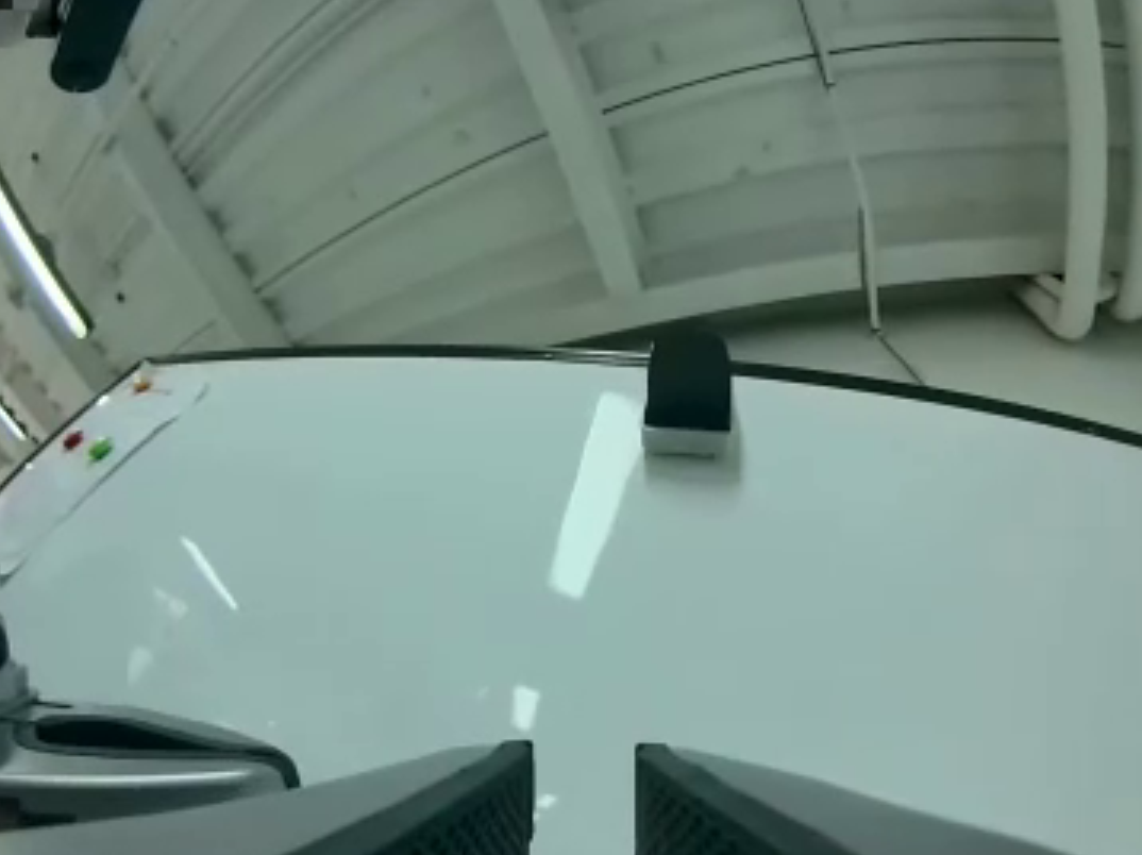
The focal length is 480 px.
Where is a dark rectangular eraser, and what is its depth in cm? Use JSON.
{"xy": [684, 394], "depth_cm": 28.0}
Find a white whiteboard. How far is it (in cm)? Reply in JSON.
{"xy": [936, 604], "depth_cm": 21.9}
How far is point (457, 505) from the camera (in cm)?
29.1
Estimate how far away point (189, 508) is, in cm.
30.7
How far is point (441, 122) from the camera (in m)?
1.22
